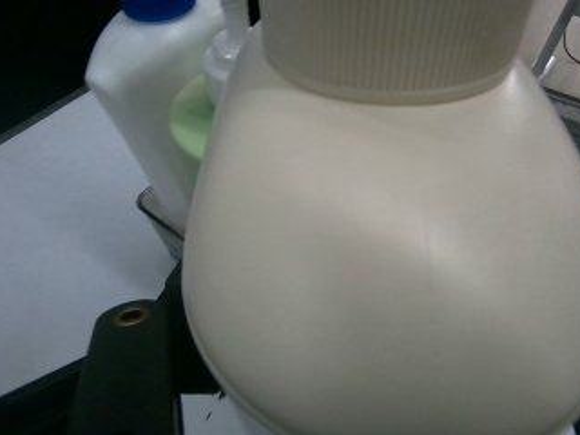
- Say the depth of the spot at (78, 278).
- around 0.356 metres
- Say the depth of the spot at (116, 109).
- around 0.206 metres
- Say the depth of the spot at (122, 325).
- around 0.077 metres
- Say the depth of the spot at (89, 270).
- around 0.359 metres
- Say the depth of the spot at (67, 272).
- around 0.360 metres
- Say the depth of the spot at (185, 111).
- around 0.190 metres
